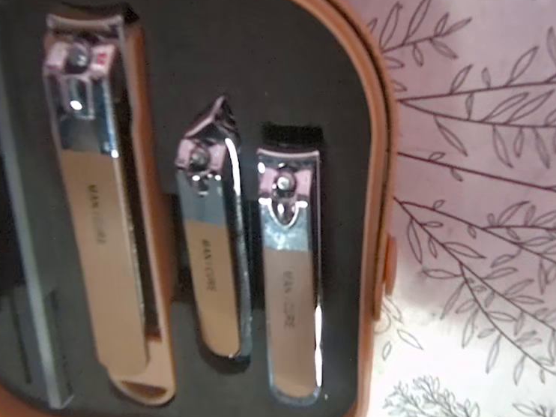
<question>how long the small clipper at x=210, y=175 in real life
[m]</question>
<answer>0.053</answer>
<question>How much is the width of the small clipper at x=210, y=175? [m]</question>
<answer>0.014</answer>
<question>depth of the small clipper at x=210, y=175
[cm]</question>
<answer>10.1</answer>
